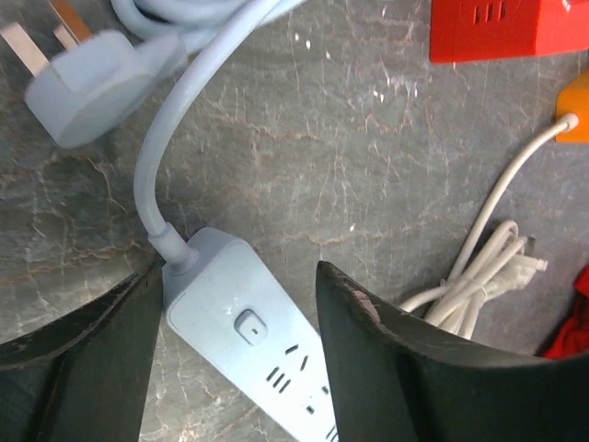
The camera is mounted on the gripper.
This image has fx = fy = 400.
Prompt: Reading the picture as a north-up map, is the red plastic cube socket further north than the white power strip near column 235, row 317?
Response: yes

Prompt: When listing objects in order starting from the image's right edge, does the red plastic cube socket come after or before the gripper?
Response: before

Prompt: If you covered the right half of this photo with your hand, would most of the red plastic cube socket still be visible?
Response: no

